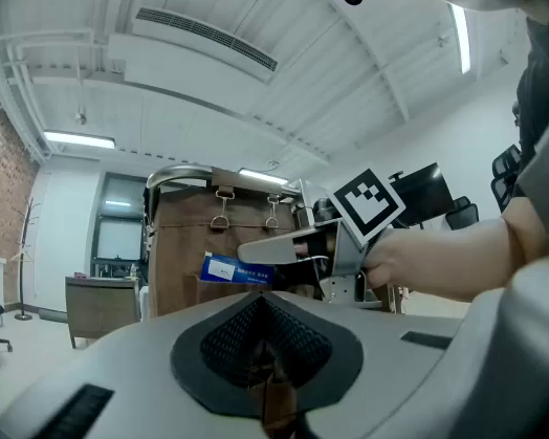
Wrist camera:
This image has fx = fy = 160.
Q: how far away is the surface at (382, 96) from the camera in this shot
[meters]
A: 1.966 m
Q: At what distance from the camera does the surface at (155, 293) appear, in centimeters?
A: 19.7 cm
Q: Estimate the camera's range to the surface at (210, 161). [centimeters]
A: 310.5 cm
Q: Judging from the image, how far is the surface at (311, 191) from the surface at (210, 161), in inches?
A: 129.3 in
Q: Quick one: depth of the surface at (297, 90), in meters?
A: 1.903 m
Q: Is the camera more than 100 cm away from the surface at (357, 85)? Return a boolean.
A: true
